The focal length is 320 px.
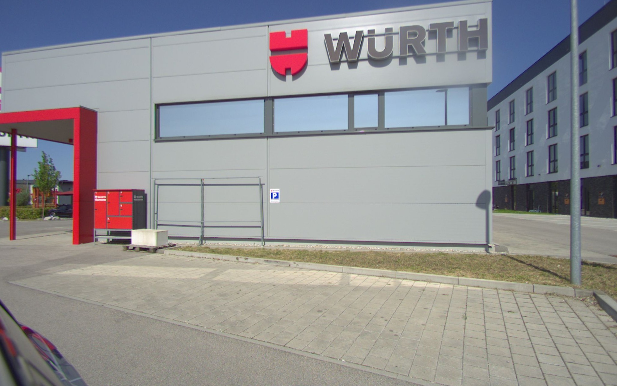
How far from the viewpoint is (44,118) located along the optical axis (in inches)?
415

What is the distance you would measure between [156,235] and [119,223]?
81.2 inches

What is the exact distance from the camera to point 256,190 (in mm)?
9730

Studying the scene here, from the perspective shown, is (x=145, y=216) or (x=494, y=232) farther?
(x=145, y=216)

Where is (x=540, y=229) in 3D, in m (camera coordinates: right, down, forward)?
(10.97, 1.68, 14.83)

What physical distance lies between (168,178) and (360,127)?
619 cm

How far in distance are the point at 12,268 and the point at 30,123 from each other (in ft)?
21.5

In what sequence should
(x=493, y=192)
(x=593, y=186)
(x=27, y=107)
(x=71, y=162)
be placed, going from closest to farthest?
(x=493, y=192) → (x=71, y=162) → (x=27, y=107) → (x=593, y=186)

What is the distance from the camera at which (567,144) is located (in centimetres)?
2671

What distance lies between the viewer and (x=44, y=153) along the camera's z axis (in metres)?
28.5

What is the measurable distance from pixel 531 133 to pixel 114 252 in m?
38.0

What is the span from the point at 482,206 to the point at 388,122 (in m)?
3.36

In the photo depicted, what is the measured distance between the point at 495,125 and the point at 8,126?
16.0 meters

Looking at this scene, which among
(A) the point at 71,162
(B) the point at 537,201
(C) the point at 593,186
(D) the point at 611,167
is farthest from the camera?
(B) the point at 537,201

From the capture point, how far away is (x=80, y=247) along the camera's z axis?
9.48 metres

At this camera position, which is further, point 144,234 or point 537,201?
point 537,201

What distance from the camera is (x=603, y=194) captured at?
74.4ft

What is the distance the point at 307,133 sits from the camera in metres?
9.40

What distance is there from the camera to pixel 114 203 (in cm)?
995

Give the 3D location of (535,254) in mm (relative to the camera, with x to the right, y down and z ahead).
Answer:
(5854, 1532, 8098)

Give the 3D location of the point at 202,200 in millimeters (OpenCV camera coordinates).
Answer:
(-3183, 268, 10069)

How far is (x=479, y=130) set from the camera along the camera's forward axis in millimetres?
8562

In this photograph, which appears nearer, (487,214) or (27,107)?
(487,214)
